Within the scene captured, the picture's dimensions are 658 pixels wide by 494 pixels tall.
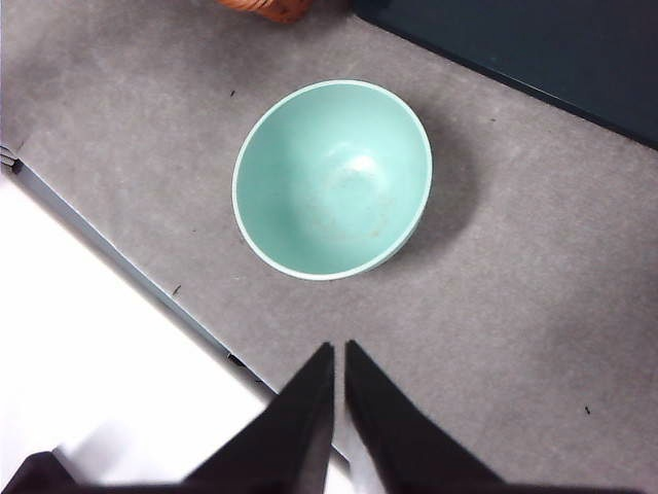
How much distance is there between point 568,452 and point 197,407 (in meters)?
0.228

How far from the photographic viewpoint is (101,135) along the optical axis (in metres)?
0.395

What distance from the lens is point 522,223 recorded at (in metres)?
0.281

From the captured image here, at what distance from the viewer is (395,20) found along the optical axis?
0.334 meters

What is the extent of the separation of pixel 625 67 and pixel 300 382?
29.1 cm

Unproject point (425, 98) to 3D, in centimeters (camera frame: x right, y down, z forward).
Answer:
(6.0, -10.1, 31.9)

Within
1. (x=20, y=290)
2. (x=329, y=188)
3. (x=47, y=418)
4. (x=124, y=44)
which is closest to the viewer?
(x=329, y=188)

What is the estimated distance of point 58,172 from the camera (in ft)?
1.311

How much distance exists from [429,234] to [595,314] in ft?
0.340

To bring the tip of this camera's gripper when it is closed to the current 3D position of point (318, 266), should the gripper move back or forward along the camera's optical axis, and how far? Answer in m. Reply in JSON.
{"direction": "forward", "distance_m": 0.155}

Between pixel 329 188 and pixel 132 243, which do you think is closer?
pixel 329 188

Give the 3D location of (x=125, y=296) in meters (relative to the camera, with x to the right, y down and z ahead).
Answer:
(-0.160, 0.039, 0.353)

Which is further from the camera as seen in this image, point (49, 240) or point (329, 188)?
point (49, 240)

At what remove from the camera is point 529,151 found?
29.0cm

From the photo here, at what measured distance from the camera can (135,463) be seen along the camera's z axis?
0.319m

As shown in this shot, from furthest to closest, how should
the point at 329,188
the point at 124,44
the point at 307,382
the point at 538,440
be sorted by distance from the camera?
the point at 124,44
the point at 329,188
the point at 538,440
the point at 307,382

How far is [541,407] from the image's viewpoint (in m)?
0.257

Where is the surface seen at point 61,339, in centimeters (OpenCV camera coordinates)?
(-21.4, 7.2, 36.1)

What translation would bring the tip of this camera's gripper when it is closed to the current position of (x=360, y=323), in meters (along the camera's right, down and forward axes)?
(0.014, 0.020, 0.174)

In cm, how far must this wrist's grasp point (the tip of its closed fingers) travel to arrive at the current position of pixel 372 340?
17.3

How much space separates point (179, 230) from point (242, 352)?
107 mm

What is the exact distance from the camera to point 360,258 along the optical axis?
290mm

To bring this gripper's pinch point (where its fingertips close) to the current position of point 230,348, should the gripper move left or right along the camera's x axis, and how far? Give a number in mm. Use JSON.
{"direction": "left", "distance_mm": 74}

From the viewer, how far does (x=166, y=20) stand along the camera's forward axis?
1.321 feet

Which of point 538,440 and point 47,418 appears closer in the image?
point 538,440

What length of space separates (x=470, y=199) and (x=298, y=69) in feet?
0.542

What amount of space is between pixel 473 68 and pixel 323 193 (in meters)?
0.130
